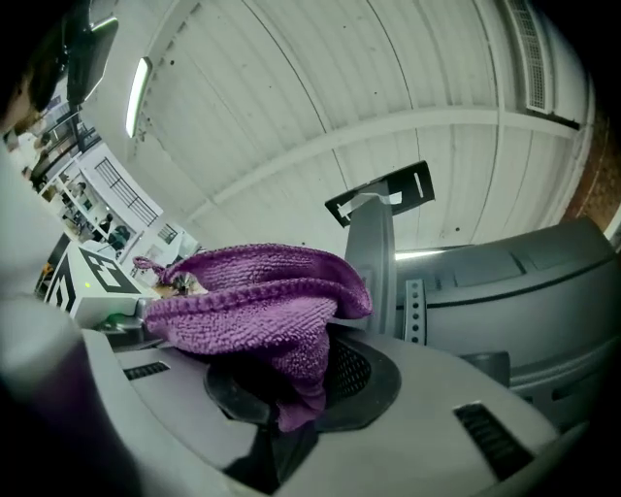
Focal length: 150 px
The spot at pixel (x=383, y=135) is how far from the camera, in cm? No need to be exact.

The spot at pixel (x=383, y=135) sits about 92 centimetres away.

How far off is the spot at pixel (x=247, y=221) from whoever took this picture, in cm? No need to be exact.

It's 223 centimetres away.

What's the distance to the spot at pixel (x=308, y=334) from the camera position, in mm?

The camera is 64 millimetres from the spot at pixel (x=308, y=334).

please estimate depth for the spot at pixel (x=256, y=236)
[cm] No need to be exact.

I'd estimate 251 centimetres.

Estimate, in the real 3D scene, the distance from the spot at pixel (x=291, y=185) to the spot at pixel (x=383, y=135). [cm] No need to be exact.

Straight line: 103 centimetres.

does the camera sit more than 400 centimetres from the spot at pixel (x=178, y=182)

No.

